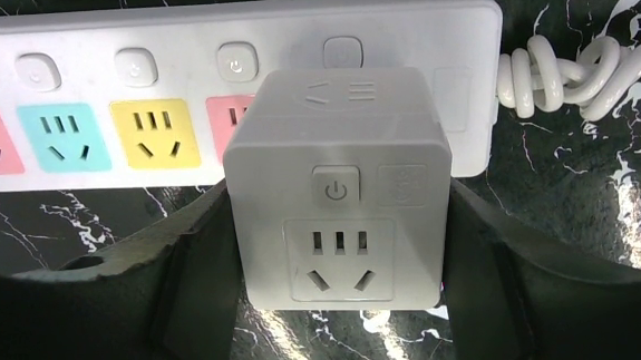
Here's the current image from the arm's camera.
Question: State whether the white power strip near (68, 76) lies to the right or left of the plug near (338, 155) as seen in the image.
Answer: left

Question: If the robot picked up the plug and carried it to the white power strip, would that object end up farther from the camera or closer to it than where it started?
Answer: farther

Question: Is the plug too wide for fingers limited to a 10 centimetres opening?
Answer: no

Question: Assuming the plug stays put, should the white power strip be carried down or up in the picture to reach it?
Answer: down

